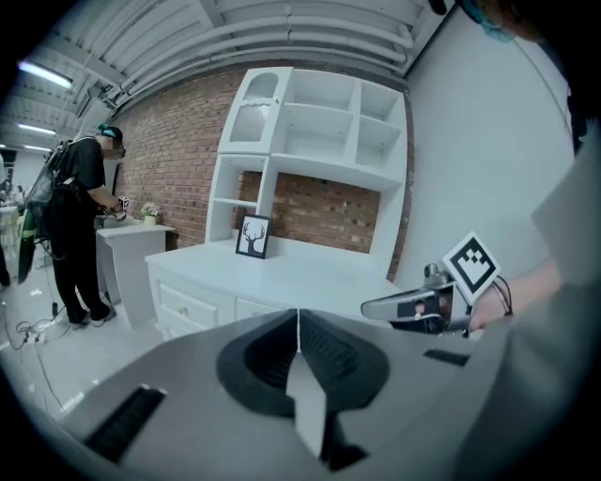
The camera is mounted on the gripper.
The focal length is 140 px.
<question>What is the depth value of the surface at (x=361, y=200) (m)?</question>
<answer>0.933 m</answer>
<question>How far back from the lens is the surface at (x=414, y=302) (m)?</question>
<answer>0.137 m</answer>
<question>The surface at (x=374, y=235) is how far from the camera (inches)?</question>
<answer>34.4 in</answer>
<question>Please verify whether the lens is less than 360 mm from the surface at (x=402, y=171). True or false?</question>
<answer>false</answer>
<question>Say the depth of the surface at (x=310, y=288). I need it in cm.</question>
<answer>44.0 cm</answer>
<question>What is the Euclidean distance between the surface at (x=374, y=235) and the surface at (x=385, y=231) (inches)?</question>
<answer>5.3 in</answer>
